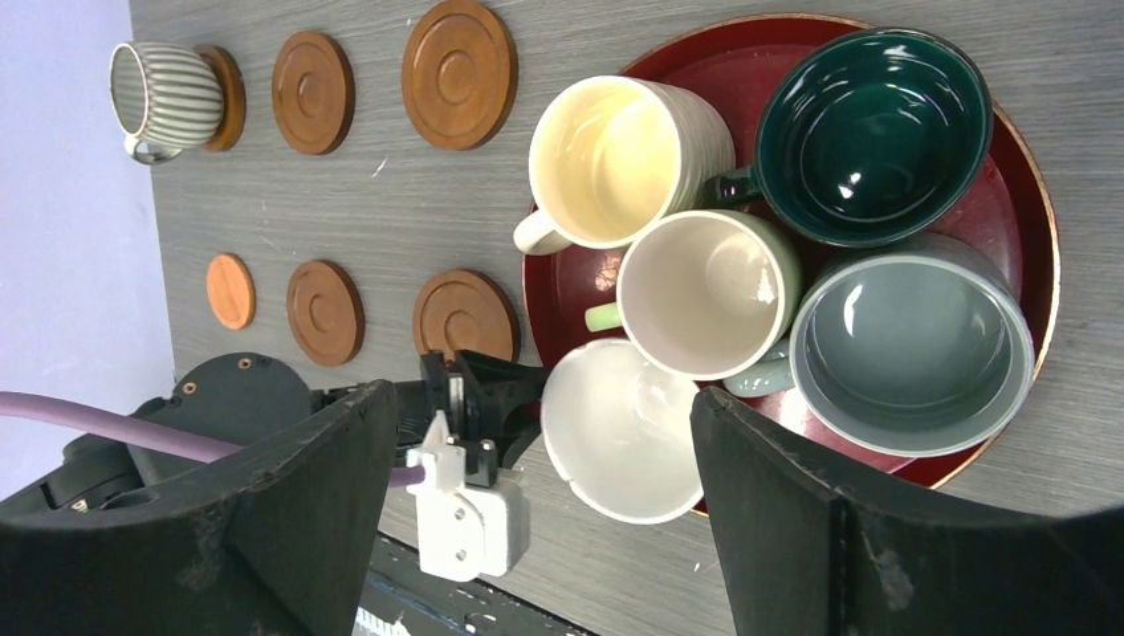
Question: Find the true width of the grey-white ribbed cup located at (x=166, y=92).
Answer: I'd estimate 10.9 cm.

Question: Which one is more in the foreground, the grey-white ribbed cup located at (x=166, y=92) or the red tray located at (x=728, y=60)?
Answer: Pretty sure it's the red tray.

